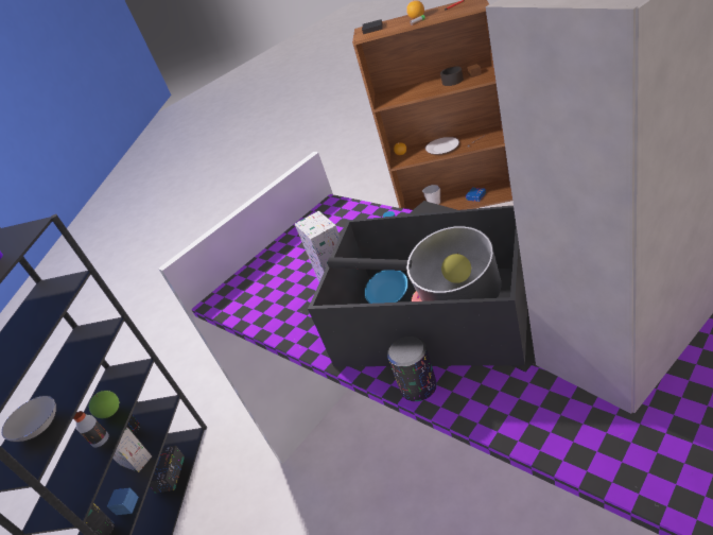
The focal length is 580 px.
Q1. ok so the pot located at (431, 263) and the can located at (412, 368), which one is further away from the camera in this shot
A1. the pot

Q2. ok so the surface at (538, 342) and the bowl located at (386, 287), which one is further away from the camera in this shot
A2. the bowl located at (386, 287)

Q3. ok so the surface at (635, 397) and the surface at (345, 362), which one is further away from the camera in this shot
A3. the surface at (345, 362)

Q4. ok so the surface at (412, 287) and the surface at (216, 449), which one is further away from the camera in this shot
A4. the surface at (216, 449)

Q5. How far back from the lens is the surface at (539, 358)?
A5. ~1.07 m

Q6. From where this photo was taken, how far away is the surface at (431, 287)?
A6. ~1.21 m

